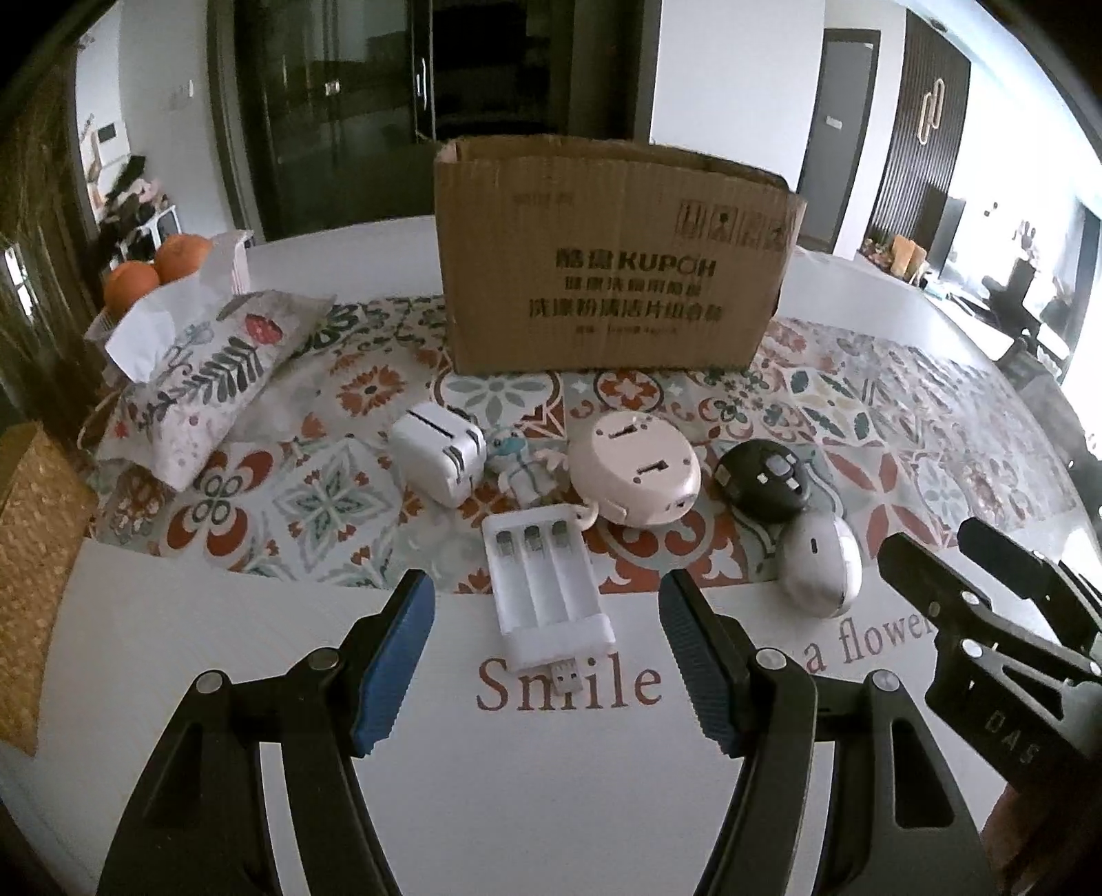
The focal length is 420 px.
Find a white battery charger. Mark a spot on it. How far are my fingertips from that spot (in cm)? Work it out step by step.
Where the fingertips would meet: pixel (545, 579), depth ~ 13.1 cm
White battery charger: pixel (547, 593), depth ~ 18.6 cm
Ahead = object depth - fingertip depth = 18.6 - 13.1 = 5.5 cm
Right of the fingertips ~ 0.1 cm
Down from the fingertips ~ 2.1 cm
Straight-line distance = sqrt(ahead**2 + right**2 + down**2) = sqrt(5.5**2 + 0.1**2 + 2.1**2) = 5.9 cm
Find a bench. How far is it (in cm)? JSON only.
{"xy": [483, 792], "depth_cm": 13.4}
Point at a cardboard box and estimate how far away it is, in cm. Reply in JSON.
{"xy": [607, 275], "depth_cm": 23.2}
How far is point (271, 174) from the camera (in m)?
1.081
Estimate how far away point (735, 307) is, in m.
0.252
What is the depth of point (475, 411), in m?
0.269
